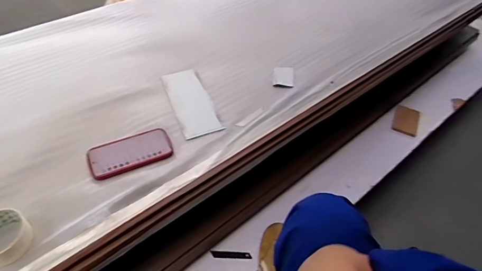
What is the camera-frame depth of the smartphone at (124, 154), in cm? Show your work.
Opposite edges: (88, 167), (170, 140)
Real span parallel to the image plane: about 18.0 cm
Span in pixels = sqrt((170 - 88)^2 + (167 - 140)^2) = 86 px
Focal length: about 340 px
Distance from the camera = focal length * real span / span in pixels = 340 * 18.0 / 86 = 71.2 cm
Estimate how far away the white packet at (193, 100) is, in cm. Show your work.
Opposite edges: (180, 71), (205, 134)
Real span parallel to the image plane: about 16.4 cm
Span in pixels = sqrt((205 - 180)^2 + (134 - 71)^2) = 68 px
Distance from the camera = focal length * real span / span in pixels = 340 * 16.4 / 68 = 82.0 cm
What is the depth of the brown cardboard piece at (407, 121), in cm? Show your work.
Opposite edges: (409, 107), (403, 134)
Real span parallel to the image plane: about 9.4 cm
Span in pixels = sqrt((409 - 403)^2 + (134 - 107)^2) = 28 px
Distance from the camera = focal length * real span / span in pixels = 340 * 9.4 / 28 = 114.1 cm
